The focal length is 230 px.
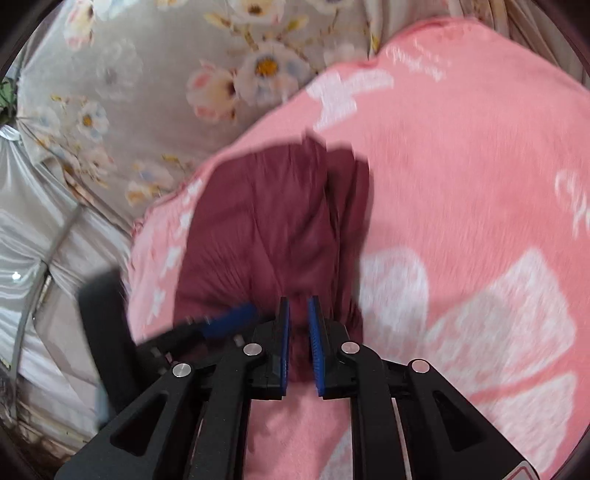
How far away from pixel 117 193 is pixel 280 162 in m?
0.940

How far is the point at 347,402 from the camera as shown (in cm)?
15.4

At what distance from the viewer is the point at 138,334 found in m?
0.536

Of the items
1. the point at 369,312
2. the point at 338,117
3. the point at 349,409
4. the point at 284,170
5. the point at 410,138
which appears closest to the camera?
the point at 349,409

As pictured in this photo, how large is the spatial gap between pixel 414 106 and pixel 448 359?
35.1 centimetres

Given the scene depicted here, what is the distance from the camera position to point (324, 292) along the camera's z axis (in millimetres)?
176

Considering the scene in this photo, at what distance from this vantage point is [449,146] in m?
0.208

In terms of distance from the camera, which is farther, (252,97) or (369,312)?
(252,97)

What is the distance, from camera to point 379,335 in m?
0.172

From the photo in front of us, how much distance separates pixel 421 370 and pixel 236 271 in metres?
0.187

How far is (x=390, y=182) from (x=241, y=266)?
18.9 centimetres

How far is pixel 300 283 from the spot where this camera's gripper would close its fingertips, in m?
0.051

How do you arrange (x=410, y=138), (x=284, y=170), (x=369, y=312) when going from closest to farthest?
1. (x=369, y=312)
2. (x=284, y=170)
3. (x=410, y=138)

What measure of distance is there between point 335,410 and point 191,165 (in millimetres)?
865

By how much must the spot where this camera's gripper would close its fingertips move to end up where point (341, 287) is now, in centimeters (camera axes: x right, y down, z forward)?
(3.8, -0.2, 6.7)

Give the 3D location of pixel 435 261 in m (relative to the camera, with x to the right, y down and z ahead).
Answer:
(0.117, 0.012, 0.168)

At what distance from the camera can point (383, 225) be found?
0.222 m

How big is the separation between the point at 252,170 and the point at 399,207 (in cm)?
16.7

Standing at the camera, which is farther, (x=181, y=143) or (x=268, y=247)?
(x=181, y=143)

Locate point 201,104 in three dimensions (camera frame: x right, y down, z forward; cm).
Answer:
(-28.3, -42.9, 54.5)

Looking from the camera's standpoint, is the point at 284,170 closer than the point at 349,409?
No

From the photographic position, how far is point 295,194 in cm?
20.3

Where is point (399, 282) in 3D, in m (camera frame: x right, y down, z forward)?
(0.089, 0.030, 0.183)

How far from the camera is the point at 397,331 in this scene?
0.539 ft

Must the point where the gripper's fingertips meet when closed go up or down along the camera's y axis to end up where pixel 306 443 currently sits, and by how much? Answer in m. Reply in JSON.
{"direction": "down", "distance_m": 0.139}

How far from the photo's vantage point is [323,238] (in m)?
0.187

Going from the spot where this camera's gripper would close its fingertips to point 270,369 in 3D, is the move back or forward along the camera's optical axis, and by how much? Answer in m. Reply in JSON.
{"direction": "back", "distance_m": 0.059}
